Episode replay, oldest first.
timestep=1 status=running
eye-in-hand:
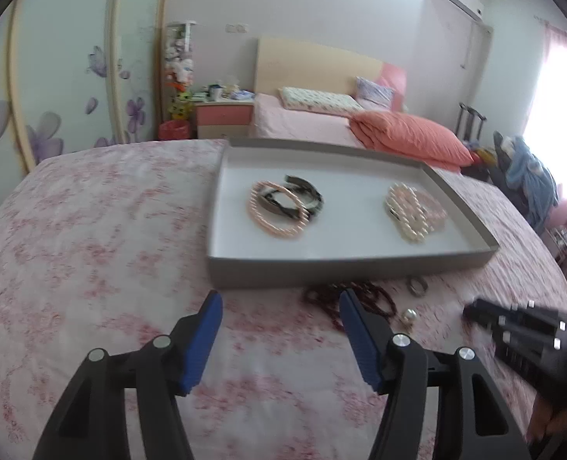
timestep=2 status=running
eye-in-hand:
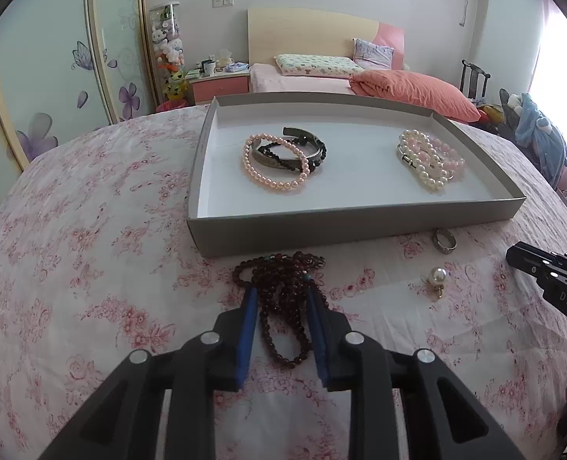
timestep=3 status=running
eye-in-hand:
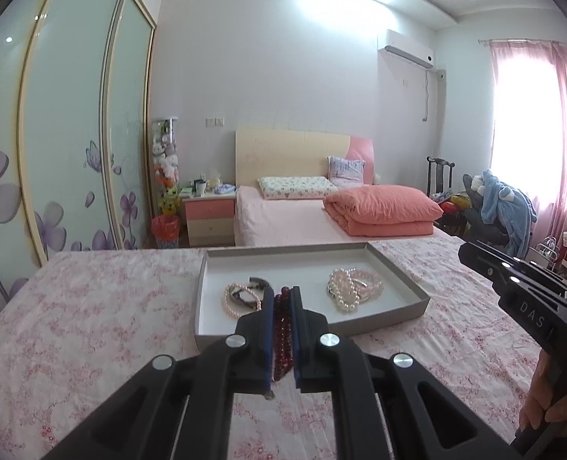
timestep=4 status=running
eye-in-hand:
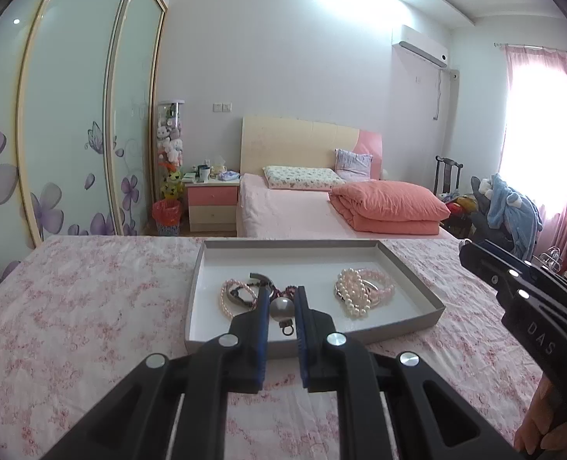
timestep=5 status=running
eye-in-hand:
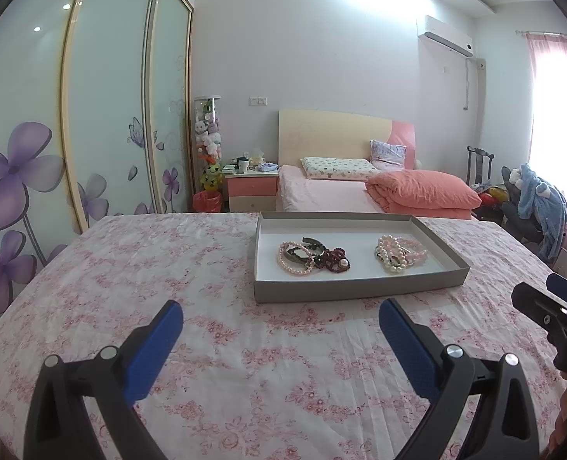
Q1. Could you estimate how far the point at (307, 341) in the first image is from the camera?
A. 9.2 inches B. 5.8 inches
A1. B

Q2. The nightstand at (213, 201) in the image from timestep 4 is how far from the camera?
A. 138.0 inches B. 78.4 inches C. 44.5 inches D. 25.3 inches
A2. B

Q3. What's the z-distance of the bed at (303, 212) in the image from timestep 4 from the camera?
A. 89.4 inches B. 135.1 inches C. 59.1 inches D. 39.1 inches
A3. C

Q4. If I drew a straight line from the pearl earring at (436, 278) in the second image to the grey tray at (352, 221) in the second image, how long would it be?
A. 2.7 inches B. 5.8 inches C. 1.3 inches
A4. A

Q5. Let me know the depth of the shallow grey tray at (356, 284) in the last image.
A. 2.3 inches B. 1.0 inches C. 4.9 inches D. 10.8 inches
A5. D

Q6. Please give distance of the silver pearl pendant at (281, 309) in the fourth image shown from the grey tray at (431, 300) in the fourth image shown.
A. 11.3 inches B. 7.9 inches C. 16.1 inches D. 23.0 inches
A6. A

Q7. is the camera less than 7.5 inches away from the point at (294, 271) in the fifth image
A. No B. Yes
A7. A

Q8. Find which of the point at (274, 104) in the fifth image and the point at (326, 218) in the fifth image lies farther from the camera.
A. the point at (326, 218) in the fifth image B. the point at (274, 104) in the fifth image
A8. B

